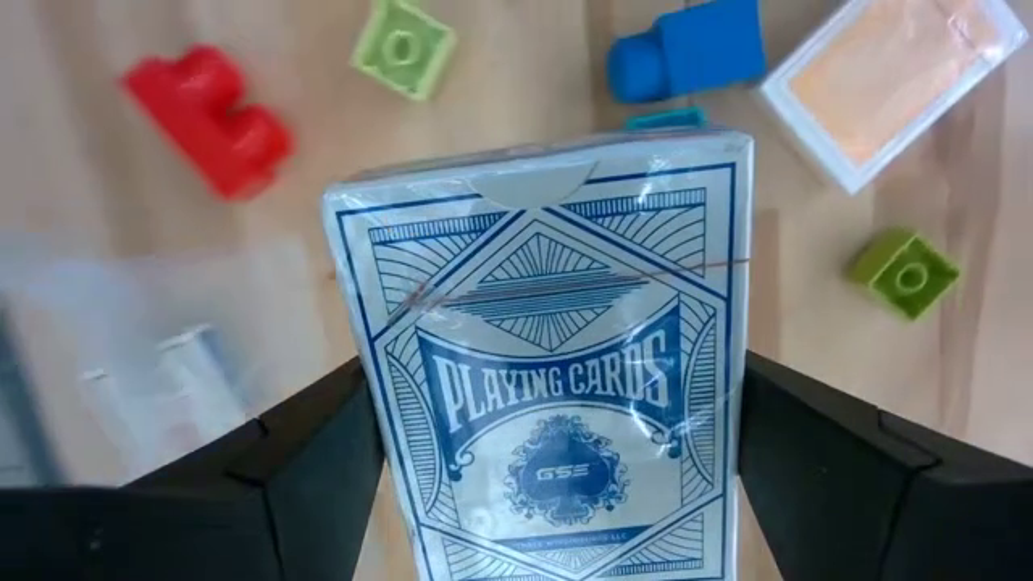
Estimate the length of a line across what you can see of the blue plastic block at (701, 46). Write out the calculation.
Real span ≈ 6.0 cm
Edge pixels: (607, 66), (761, 35)
Span in the image = √((761 - 607)² + (66 - 35)²) = 157 px
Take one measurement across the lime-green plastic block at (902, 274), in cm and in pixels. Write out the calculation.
Real span ≈ 3.1 cm
Edge pixels: (883, 299), (927, 244)
Span in the image = √((927 - 883)² + (299 - 244)²) = 70 px
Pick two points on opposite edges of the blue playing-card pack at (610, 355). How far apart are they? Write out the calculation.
Real span ≈ 6.3 cm
Edge pixels: (363, 360), (744, 353)
Span in the image = √((744 - 363)² + (360 - 353)²) = 381 px
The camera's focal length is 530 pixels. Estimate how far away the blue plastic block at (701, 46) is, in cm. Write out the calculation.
Distance from the camera = focal length × real span / span in the image = 530 × 6.0 / 157 = 20.3 cm
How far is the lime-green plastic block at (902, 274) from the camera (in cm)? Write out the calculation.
Distance from the camera = focal length × real span / span in the image = 530 × 3.1 / 70 = 23.5 cm
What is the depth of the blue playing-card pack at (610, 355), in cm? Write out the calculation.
Distance from the camera = focal length × real span / span in the image = 530 × 6.3 / 381 = 8.8 cm
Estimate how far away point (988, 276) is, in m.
0.258
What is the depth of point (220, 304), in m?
0.271
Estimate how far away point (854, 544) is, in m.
0.073
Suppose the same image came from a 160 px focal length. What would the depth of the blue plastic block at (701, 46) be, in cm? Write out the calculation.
Distance from the camera = focal length × real span / span in the image = 160 × 6.0 / 157 = 6.1 cm
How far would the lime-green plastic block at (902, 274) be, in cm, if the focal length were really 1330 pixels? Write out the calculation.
Distance from the camera = focal length × real span / span in the image = 1330 × 3.1 / 70 = 58.9 cm
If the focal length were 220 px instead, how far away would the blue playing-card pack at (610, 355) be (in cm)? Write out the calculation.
Distance from the camera = focal length × real span / span in the image = 220 × 6.3 / 381 = 3.6 cm
